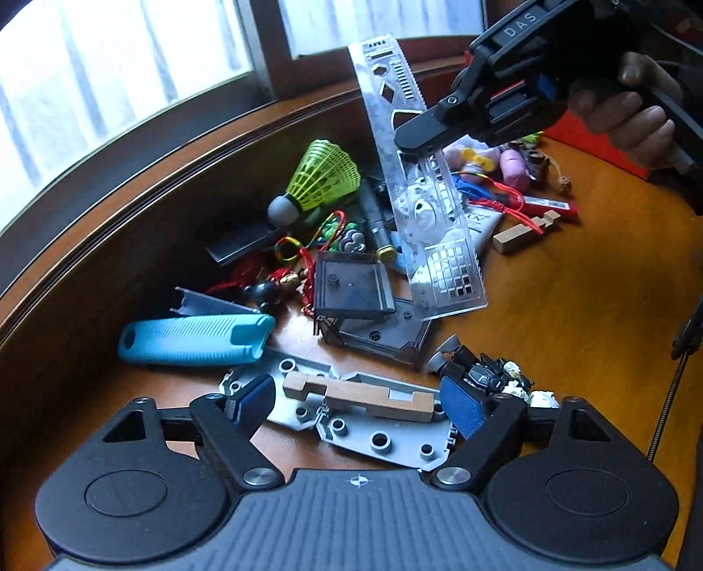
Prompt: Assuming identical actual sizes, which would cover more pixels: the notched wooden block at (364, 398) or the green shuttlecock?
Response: The notched wooden block

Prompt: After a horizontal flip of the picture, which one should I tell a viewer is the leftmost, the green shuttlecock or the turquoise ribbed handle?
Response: The green shuttlecock

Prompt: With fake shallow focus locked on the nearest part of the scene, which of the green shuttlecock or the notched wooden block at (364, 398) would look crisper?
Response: The notched wooden block

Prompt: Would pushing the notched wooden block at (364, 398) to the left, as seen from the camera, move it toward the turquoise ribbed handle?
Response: Yes

